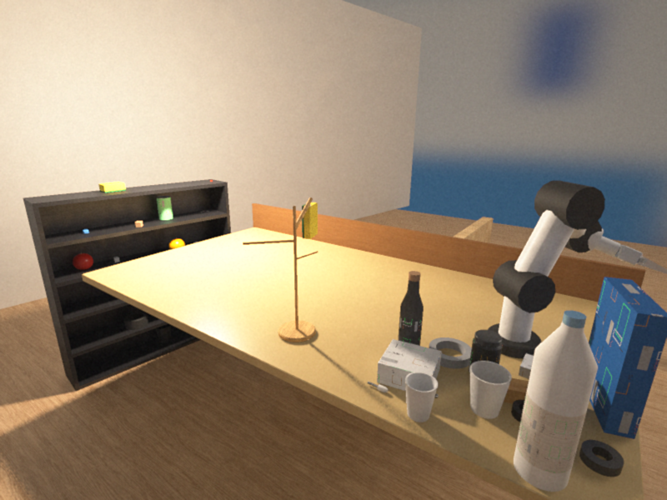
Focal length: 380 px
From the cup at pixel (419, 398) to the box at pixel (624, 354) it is 39 centimeters.
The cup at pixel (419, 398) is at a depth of 78 centimeters.
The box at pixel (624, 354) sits 73 centimeters from the camera.
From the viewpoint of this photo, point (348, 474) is 140 centimeters away.
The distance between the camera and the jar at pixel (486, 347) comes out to 90 centimeters.
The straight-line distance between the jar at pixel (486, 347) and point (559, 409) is 30 centimeters.
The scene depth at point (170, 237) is 216 centimeters.
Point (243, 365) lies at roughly 202 centimeters from the camera.
